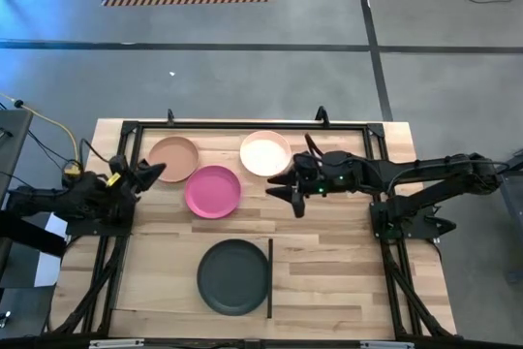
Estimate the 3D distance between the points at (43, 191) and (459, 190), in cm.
108.3
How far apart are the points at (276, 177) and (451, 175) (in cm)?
38.7
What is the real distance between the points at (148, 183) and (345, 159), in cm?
49.6
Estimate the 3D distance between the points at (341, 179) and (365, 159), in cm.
9.6
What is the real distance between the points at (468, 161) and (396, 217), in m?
0.289
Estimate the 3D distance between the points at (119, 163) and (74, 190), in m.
0.126
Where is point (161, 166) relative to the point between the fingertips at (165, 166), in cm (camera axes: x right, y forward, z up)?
-0.8, -0.8, 0.0
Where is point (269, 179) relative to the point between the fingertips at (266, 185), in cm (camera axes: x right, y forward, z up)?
0.8, 0.7, 1.5
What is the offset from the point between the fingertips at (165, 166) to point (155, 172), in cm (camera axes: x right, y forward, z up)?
-2.3, -0.9, -1.5
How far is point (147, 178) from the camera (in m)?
0.813
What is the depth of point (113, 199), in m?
0.821
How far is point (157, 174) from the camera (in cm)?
81.2
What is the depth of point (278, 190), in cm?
75.2
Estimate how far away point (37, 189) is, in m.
0.860
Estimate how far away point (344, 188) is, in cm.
70.9
